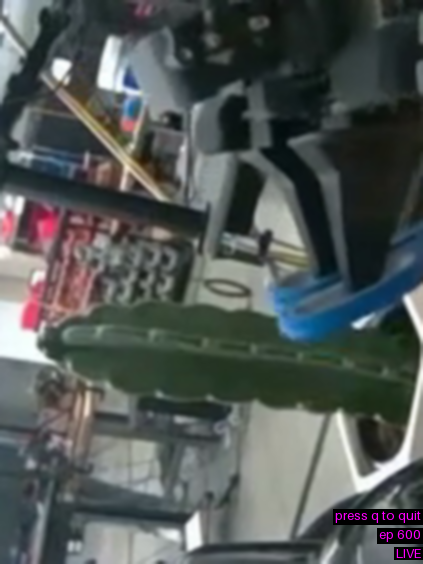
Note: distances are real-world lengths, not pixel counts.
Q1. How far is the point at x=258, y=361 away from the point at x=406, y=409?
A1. 5.0 inches

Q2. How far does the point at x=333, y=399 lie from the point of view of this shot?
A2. 23.1 inches

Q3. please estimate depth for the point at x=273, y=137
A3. 12.3 inches

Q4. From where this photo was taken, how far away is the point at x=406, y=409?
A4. 23.6 inches

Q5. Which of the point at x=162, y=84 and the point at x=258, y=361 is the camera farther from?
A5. the point at x=258, y=361

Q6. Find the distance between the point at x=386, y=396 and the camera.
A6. 23.3 inches

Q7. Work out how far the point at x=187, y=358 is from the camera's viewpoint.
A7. 21.1 inches

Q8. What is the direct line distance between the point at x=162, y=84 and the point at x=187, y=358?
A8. 10.3 inches

